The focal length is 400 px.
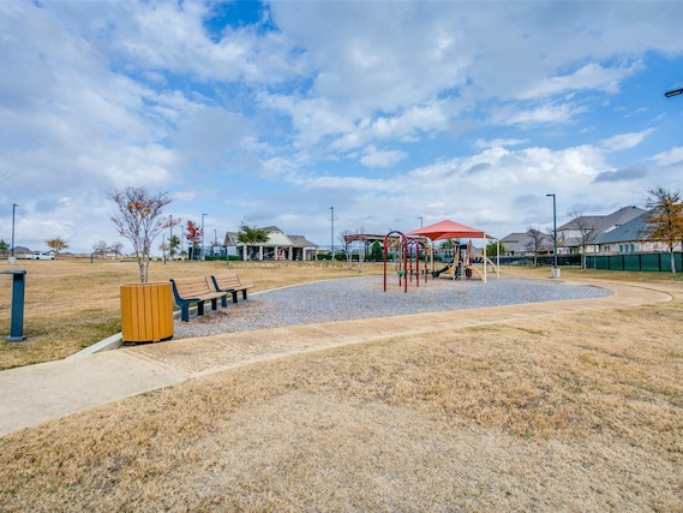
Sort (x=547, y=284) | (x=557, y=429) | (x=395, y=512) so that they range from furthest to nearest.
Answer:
(x=547, y=284)
(x=557, y=429)
(x=395, y=512)

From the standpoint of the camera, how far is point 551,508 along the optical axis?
2337mm

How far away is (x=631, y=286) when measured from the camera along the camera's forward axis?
1778 centimetres

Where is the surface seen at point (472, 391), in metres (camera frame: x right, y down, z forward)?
(1.33, 1.37, 4.03)

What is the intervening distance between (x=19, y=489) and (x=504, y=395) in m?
3.89

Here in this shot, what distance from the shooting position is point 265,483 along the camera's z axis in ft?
8.35

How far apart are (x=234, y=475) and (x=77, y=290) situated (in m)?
14.9

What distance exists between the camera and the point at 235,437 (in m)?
3.10

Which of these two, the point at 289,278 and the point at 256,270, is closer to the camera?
the point at 289,278

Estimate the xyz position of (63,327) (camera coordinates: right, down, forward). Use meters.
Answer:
(-5.19, 1.33, 7.37)

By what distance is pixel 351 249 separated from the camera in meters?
35.3

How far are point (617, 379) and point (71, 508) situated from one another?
498 cm

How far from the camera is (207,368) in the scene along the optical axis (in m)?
4.88

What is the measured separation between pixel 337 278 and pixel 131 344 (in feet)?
52.5

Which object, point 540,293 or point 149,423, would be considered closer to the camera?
point 149,423

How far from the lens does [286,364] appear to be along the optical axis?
4945 millimetres

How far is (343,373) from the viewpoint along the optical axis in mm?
4589

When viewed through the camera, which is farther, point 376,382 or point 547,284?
point 547,284

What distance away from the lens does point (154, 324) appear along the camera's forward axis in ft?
20.5

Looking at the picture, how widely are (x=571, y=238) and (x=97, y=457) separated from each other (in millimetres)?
78002

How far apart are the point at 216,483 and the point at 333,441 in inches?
35.6

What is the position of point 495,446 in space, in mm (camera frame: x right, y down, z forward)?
(1177, 1456, 3046)

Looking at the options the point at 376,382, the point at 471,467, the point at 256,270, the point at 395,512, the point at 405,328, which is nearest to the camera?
the point at 395,512
